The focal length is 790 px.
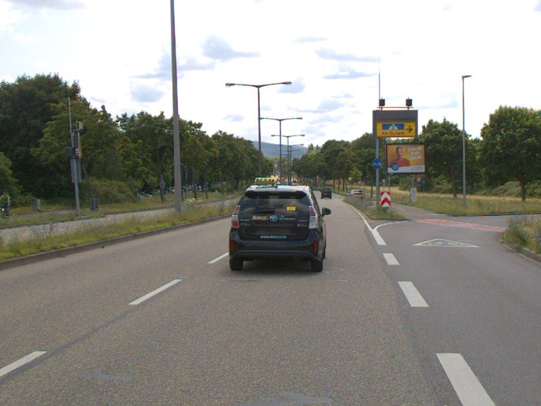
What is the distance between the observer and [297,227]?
1361 centimetres

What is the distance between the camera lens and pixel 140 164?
78.7m

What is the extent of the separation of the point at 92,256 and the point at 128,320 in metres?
8.65

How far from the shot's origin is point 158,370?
6.57m

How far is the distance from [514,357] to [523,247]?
1410cm

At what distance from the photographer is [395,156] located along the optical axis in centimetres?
7317

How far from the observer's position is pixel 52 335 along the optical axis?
8.16 metres

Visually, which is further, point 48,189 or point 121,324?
point 48,189

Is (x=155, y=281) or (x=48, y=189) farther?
(x=48, y=189)

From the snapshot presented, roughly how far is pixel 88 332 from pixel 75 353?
3.29ft

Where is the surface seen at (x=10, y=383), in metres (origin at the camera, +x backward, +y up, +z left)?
(-6.15, -1.29, 1.96)

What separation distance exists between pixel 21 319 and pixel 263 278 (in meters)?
4.95

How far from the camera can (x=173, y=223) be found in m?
29.1

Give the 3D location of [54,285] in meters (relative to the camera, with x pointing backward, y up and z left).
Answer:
(-12.23, -1.18, 3.24)

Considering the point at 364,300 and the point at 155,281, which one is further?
the point at 155,281

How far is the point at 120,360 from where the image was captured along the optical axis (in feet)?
22.7

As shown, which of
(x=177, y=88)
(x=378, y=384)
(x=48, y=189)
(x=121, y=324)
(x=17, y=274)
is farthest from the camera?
(x=48, y=189)

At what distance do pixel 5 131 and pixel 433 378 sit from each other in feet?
244

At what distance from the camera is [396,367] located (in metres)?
6.67

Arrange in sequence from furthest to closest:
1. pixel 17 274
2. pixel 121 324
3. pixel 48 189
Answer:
1. pixel 48 189
2. pixel 17 274
3. pixel 121 324

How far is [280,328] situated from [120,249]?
36.7 ft

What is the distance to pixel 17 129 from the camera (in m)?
80.2

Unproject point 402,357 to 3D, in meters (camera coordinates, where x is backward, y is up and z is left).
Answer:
(-7.14, -1.34, -1.21)
